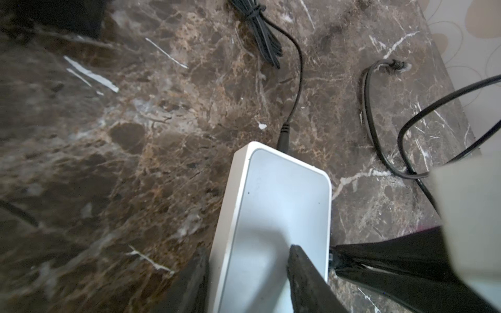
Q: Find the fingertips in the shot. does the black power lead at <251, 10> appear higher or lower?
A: higher
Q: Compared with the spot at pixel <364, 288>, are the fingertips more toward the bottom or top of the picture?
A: top
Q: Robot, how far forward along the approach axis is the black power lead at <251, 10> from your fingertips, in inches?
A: 4.6 in
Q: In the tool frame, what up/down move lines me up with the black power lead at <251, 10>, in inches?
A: up: 4.8 in
